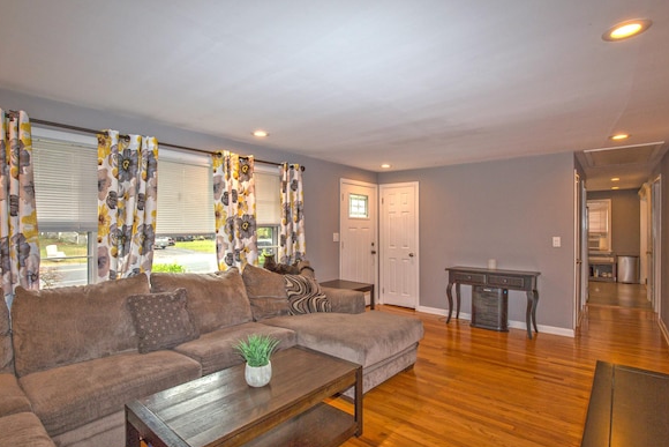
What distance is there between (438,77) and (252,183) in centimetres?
242

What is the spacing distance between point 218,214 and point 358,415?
8.00 ft

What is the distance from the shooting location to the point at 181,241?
143 inches

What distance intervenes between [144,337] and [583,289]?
20.7 feet

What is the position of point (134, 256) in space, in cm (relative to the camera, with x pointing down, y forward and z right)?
(29, 311, -176)

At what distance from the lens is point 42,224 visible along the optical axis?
8.92 ft

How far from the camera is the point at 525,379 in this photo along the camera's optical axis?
3.26 metres

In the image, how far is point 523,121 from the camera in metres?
3.26

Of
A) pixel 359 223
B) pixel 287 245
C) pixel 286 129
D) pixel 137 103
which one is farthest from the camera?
pixel 359 223

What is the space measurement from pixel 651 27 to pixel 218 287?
3.35 metres

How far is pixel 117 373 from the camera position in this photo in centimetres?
215

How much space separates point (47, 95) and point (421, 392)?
3716mm

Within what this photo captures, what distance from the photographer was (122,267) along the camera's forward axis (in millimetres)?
3044

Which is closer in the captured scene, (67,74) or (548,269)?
(67,74)

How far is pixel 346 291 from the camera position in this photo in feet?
12.8

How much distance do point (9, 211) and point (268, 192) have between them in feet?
8.23

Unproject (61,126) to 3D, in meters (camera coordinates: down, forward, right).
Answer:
(-0.75, 2.73, -2.11)

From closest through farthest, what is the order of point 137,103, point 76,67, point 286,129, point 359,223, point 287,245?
point 76,67
point 137,103
point 286,129
point 287,245
point 359,223

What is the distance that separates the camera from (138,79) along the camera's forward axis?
2.34 meters

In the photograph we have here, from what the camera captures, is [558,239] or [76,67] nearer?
[76,67]

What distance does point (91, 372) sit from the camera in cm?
214

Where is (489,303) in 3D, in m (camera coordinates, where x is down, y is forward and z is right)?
(1.07, 4.88, 2.07)

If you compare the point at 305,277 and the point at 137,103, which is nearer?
the point at 137,103
